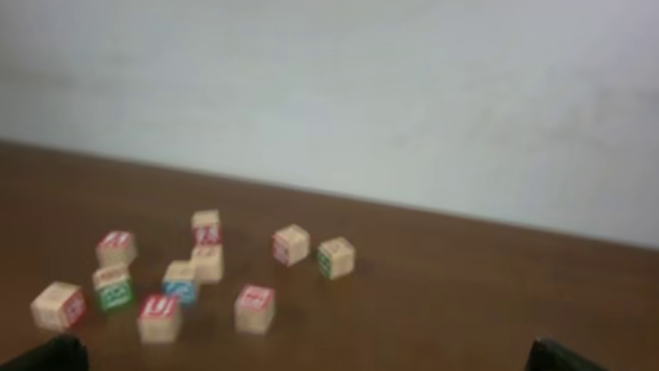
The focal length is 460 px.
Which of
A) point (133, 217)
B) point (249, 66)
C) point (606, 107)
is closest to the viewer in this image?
point (606, 107)

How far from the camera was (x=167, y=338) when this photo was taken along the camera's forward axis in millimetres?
418

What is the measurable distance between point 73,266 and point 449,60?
0.518 metres

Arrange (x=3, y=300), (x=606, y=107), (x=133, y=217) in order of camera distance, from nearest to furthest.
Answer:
1. (x=3, y=300)
2. (x=606, y=107)
3. (x=133, y=217)

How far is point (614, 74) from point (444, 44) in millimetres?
193

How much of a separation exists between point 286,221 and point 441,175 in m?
0.226

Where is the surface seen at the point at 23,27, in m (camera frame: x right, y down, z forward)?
(-0.511, -0.264, 0.727)

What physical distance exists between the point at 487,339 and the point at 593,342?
0.341 feet

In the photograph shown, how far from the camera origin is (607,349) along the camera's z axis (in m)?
0.442

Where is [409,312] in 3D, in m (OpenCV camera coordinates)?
(0.082, 0.132, 0.474)

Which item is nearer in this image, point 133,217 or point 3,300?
point 3,300

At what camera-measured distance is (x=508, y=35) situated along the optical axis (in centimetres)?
54.7

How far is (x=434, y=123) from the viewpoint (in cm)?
61.6

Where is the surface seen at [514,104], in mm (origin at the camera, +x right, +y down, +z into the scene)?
(229, -101, 578)

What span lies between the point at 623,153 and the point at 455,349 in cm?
33.6

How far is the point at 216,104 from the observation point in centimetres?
69.3

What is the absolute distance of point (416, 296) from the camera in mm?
498

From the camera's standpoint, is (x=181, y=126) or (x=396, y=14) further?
(x=181, y=126)

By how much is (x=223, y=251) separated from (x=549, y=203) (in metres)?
0.434

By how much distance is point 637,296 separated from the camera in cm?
51.6

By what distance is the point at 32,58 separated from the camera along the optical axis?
2.452 ft

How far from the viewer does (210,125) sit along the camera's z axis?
28.03 inches
